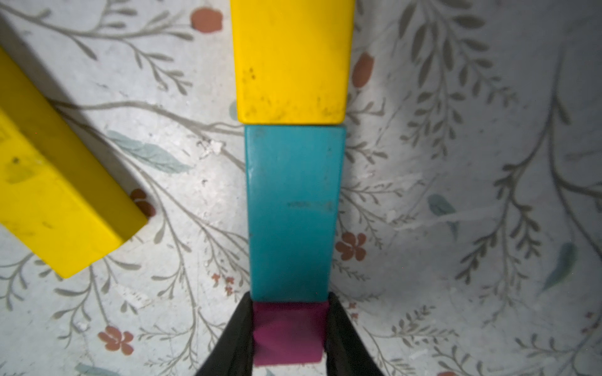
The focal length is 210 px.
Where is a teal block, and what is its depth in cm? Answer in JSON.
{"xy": [281, 178], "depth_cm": 6.2}
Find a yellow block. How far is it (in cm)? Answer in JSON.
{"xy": [67, 210], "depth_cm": 6.5}
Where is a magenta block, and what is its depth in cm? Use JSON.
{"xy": [289, 325], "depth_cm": 8.1}
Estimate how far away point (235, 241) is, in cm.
8.7
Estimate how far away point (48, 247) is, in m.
0.069
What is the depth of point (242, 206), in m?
0.082
